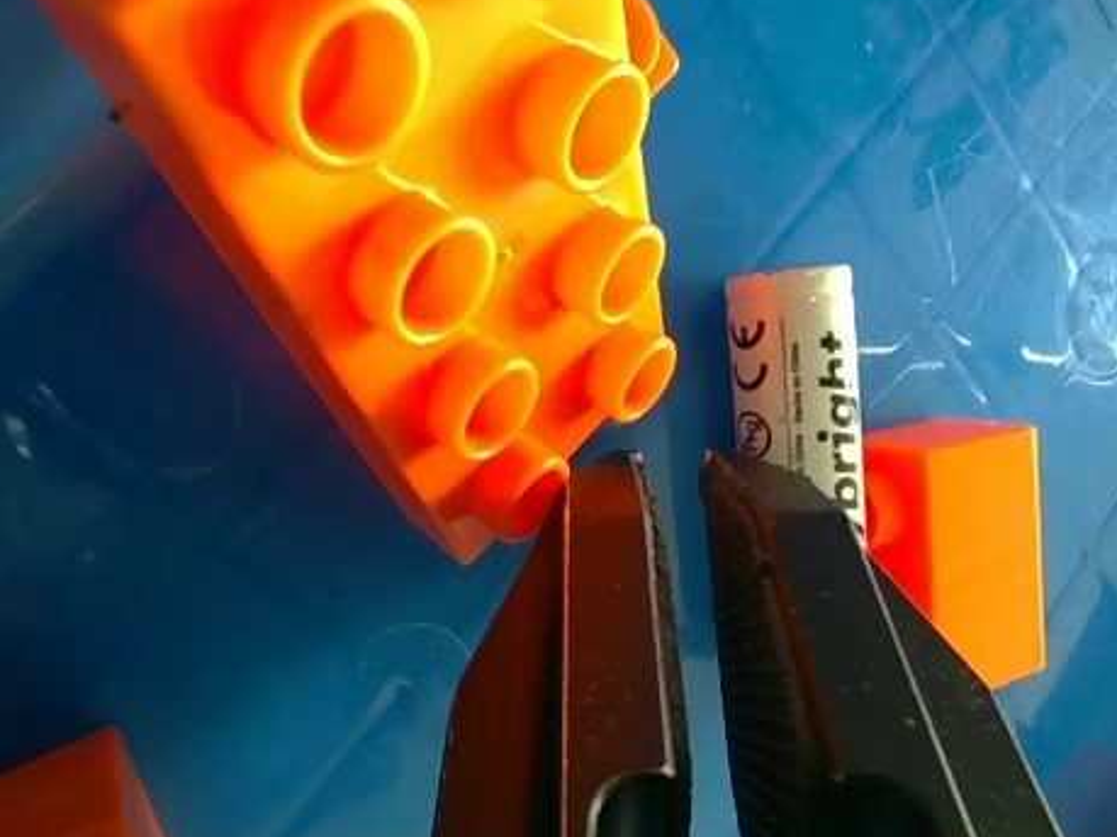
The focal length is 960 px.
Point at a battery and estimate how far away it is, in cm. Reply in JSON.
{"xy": [789, 317], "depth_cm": 10.5}
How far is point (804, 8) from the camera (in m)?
0.114
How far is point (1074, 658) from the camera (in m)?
0.149
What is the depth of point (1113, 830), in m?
0.154
